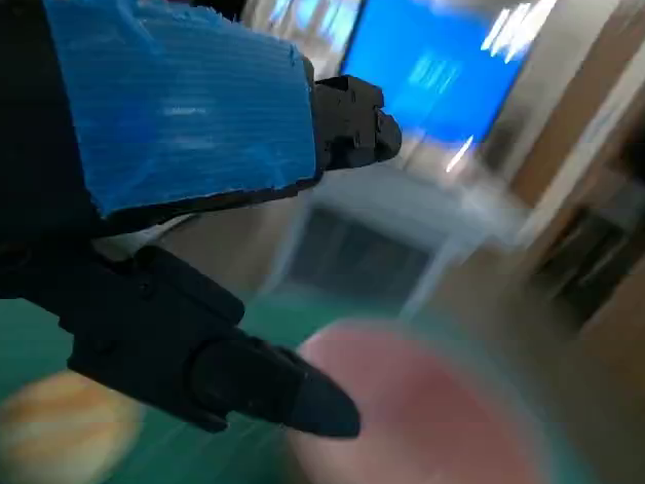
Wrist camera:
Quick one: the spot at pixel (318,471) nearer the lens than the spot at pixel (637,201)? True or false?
True
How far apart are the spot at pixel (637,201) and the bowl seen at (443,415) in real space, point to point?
3.069 metres
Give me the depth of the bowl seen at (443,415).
0.372 metres
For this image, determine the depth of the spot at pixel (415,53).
1.220 metres
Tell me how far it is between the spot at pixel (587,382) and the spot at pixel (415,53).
2.073 metres
